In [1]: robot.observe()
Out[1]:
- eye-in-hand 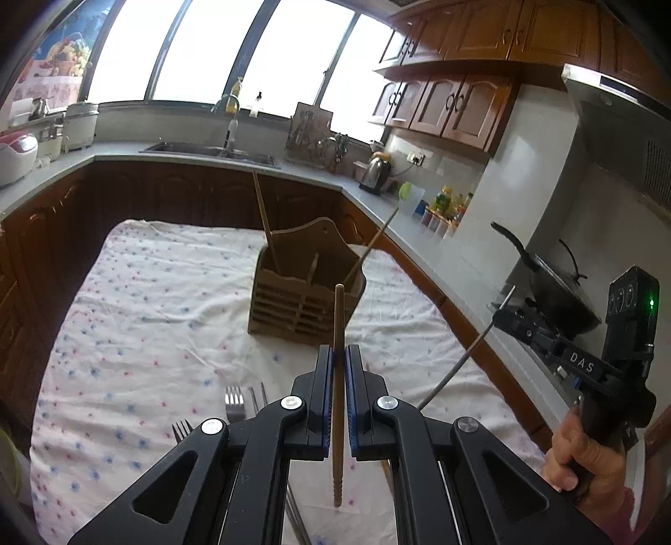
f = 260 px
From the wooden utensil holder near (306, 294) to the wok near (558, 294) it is 26.7 in.
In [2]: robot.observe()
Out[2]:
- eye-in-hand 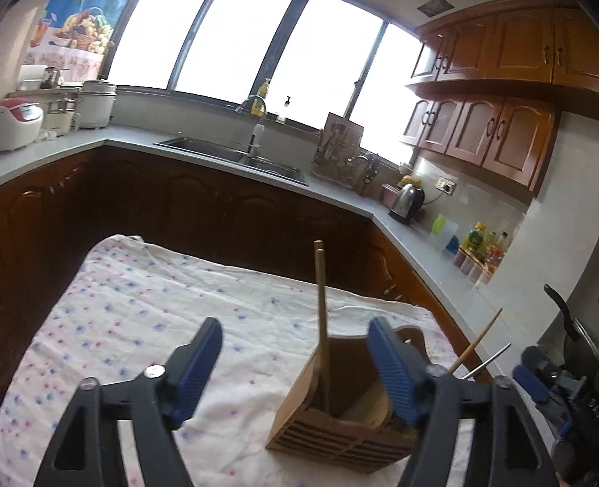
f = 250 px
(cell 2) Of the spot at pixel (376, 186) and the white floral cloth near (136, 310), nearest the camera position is the white floral cloth near (136, 310).
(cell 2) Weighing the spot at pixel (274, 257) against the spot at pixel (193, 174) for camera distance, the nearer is the spot at pixel (193, 174).
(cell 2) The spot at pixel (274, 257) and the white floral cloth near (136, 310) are 39.8 in apart.
